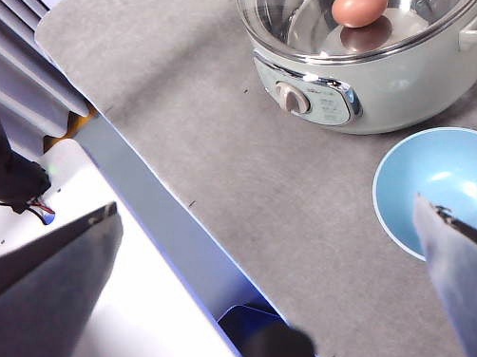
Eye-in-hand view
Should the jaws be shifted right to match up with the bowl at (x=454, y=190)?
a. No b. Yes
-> b.
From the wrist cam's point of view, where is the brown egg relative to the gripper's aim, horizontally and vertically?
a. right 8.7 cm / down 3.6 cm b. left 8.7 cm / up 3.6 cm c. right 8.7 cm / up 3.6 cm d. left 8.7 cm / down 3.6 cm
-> c.
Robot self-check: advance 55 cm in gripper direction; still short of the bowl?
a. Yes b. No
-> b.
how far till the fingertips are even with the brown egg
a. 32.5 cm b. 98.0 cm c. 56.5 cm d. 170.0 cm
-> a.
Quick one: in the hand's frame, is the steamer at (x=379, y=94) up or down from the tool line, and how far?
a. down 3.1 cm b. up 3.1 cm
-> a.
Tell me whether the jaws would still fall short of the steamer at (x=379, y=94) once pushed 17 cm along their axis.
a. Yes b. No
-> a.
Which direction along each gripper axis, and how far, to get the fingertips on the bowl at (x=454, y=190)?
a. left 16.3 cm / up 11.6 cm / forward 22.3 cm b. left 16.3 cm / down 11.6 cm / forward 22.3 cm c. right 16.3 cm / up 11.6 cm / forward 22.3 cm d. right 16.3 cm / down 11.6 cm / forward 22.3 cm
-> d.
